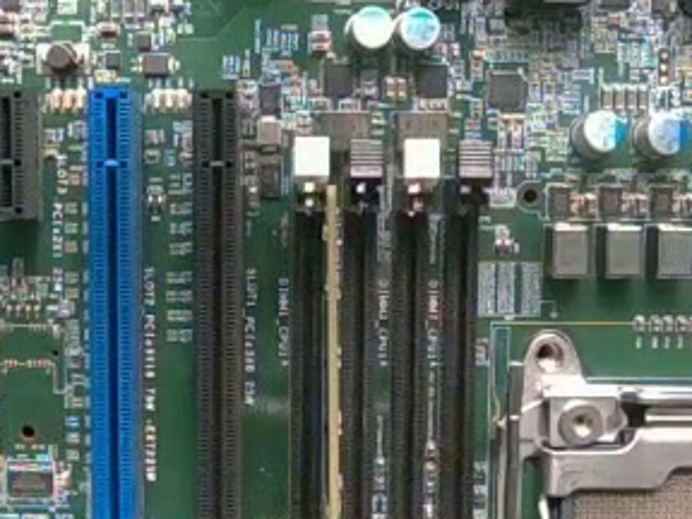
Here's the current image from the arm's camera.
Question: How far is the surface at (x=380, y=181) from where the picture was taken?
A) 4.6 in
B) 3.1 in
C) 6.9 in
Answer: C

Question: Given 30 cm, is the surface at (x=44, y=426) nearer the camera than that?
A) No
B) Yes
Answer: B

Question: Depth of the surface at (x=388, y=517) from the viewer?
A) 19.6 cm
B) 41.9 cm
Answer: A

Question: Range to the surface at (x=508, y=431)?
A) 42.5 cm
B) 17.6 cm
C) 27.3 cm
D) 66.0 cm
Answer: B

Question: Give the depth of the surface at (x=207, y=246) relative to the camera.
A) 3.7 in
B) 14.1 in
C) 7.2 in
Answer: C

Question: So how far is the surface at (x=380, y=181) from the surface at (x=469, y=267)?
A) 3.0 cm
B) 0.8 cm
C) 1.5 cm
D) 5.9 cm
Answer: A

